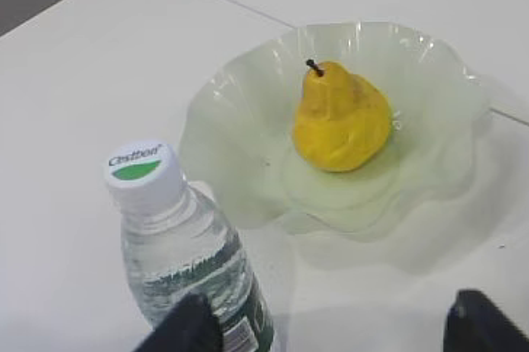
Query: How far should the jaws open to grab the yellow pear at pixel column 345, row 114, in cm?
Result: It's about 7.0 cm across.
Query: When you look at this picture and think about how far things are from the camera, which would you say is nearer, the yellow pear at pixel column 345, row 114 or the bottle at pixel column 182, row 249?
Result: The nearer one is the bottle.
